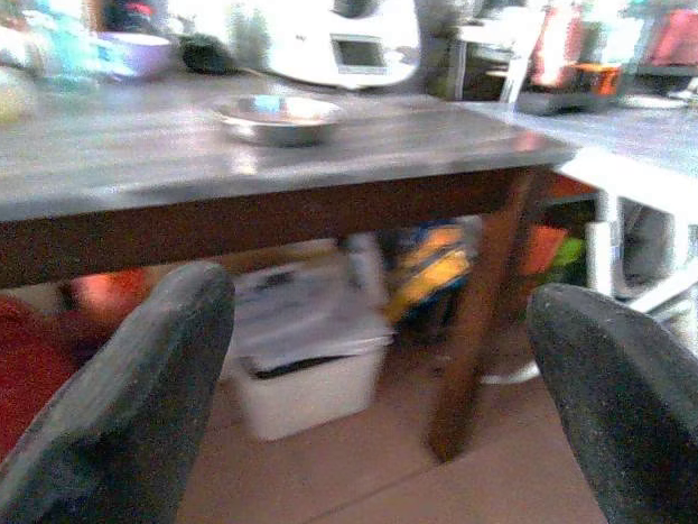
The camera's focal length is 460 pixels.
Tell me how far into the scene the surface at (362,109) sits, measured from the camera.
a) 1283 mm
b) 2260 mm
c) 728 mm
c)
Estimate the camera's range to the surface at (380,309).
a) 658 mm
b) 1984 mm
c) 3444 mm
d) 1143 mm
d)
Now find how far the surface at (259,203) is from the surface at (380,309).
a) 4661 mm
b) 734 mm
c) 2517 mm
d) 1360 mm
b)
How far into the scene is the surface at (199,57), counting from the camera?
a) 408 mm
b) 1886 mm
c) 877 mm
c)
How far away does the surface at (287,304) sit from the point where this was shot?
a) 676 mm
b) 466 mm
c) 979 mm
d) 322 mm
c)
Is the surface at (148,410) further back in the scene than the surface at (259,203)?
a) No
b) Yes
a)
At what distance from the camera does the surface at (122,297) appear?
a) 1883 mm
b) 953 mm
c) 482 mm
b)
